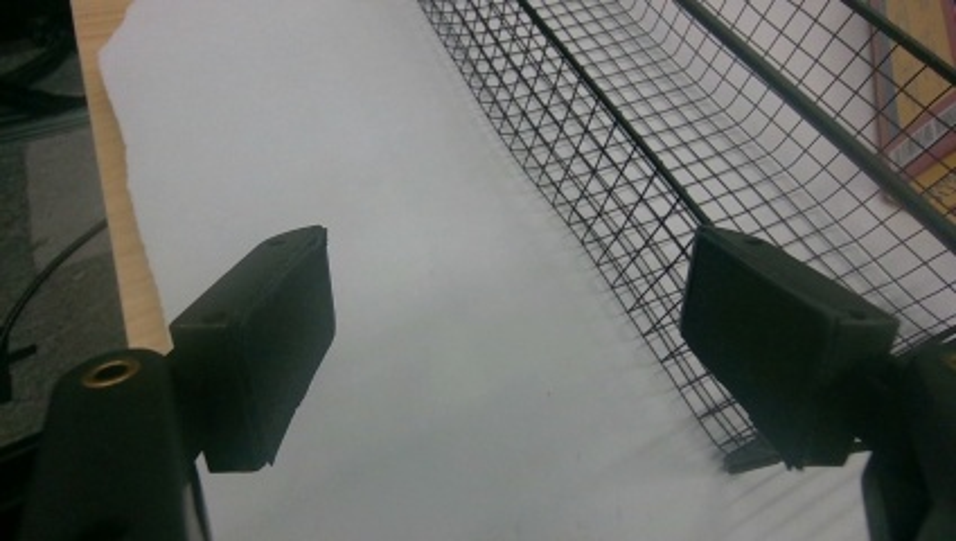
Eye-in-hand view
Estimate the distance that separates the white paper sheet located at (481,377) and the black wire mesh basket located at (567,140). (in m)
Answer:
about 0.145 m
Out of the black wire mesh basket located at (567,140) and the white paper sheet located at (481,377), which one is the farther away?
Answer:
the black wire mesh basket
